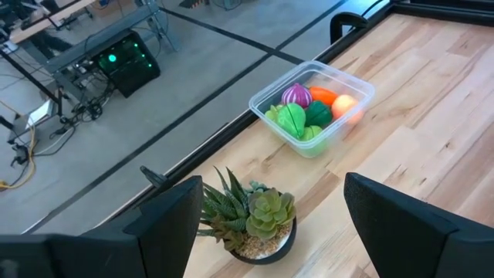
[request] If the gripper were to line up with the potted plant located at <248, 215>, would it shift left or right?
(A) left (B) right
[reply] A
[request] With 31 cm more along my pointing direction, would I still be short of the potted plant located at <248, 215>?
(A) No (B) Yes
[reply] A
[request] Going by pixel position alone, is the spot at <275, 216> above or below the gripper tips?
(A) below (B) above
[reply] A
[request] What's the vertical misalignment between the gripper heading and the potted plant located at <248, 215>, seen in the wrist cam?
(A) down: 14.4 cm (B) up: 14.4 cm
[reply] A
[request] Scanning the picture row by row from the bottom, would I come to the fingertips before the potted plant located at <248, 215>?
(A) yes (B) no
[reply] B
